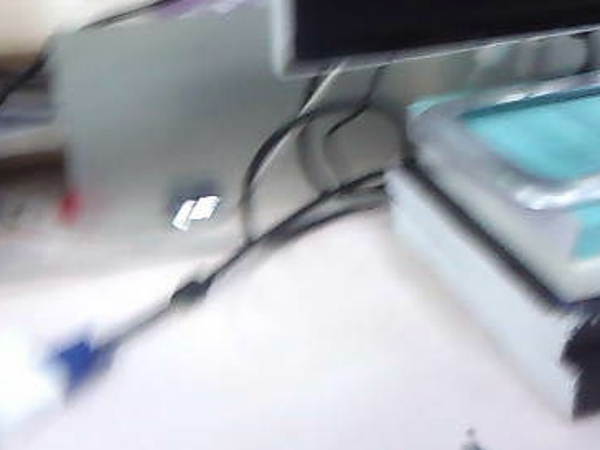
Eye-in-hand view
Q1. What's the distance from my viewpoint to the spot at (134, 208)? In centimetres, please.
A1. Relative to the camera, the spot at (134, 208) sits at a depth of 55.6 centimetres.

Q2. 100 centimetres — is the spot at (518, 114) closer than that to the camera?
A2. yes

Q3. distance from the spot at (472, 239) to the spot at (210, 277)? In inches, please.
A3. Straight-line distance, the spot at (472, 239) to the spot at (210, 277): 6.6 inches.

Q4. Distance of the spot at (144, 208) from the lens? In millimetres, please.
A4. The spot at (144, 208) appears at a camera distance of 558 millimetres.

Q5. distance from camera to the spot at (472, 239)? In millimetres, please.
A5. Along the camera's viewing axis, the spot at (472, 239) is 463 millimetres out.

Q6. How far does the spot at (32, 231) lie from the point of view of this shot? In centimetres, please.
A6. Looking through the camera, the spot at (32, 231) is about 54.7 centimetres away.

